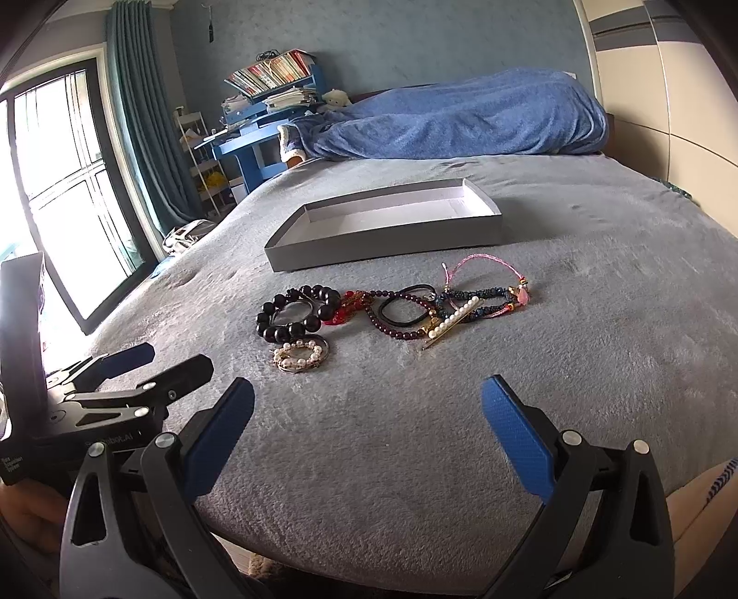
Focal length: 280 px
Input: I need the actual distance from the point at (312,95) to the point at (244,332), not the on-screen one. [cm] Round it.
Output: 161 centimeters
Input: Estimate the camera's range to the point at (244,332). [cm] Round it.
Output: 27 centimeters
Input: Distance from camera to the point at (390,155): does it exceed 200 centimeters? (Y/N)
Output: N
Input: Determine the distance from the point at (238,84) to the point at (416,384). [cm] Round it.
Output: 217 centimeters
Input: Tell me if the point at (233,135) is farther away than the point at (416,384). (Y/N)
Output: Y
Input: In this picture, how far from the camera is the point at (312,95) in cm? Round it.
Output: 130 centimeters
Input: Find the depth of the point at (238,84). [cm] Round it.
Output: 138 centimeters
